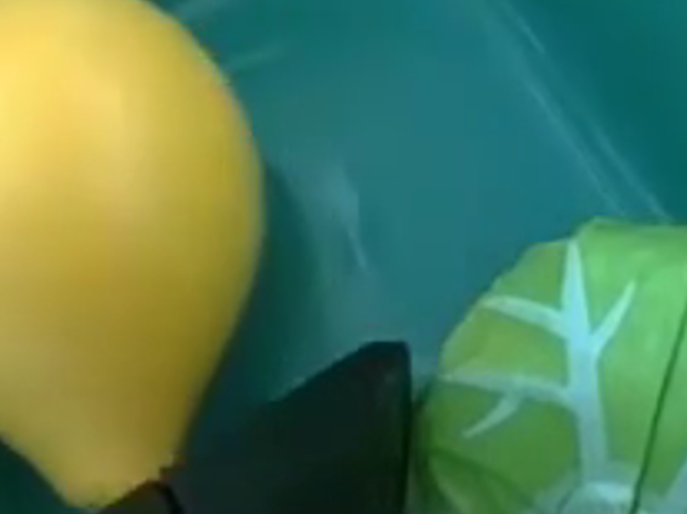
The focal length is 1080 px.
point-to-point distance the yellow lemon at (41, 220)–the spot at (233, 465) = 0.037m
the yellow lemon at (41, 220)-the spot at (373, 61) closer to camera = the yellow lemon at (41, 220)
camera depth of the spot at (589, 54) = 0.141m
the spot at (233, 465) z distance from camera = 0.082m
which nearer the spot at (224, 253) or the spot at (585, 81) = the spot at (224, 253)
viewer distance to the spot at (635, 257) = 0.101m
